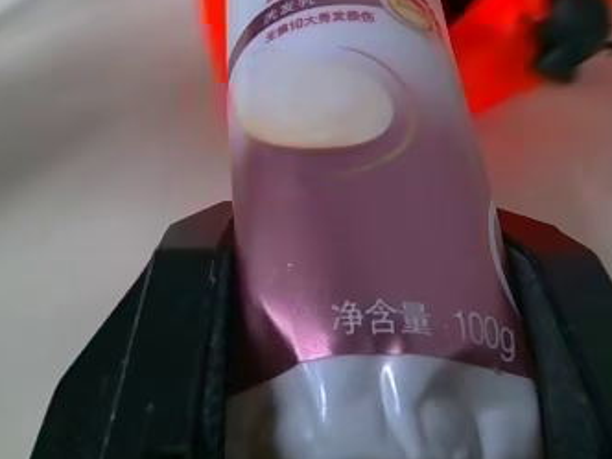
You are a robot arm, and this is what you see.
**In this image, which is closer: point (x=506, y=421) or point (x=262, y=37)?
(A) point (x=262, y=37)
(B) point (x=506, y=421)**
B

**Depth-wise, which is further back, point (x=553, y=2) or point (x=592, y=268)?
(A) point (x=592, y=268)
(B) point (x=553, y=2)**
B

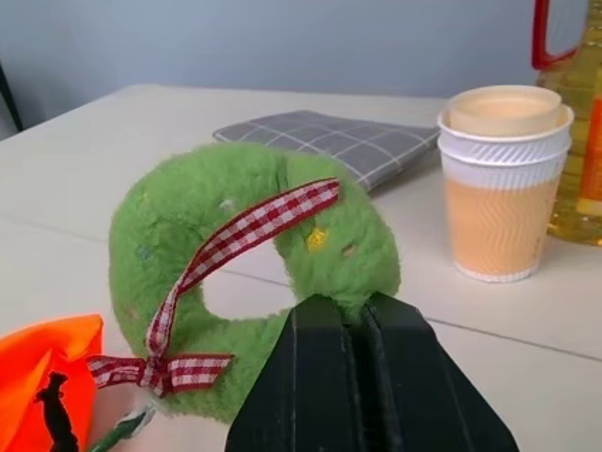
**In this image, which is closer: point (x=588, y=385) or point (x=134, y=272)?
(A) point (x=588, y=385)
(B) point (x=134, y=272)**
B

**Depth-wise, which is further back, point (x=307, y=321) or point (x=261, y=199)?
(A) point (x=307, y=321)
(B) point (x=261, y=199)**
B

